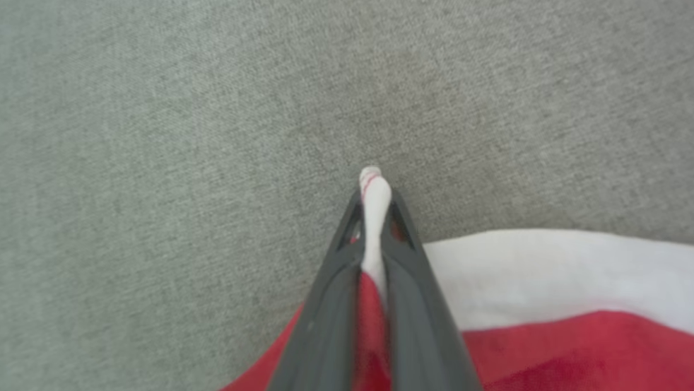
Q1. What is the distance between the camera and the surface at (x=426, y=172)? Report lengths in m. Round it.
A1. 0.10

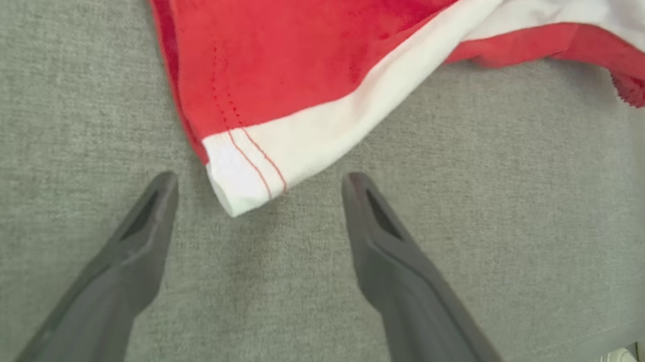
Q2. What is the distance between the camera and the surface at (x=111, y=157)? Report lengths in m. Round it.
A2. 0.10

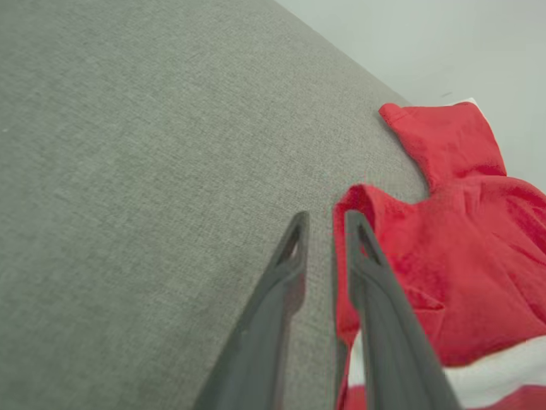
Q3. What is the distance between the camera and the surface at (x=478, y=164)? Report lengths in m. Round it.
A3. 0.25

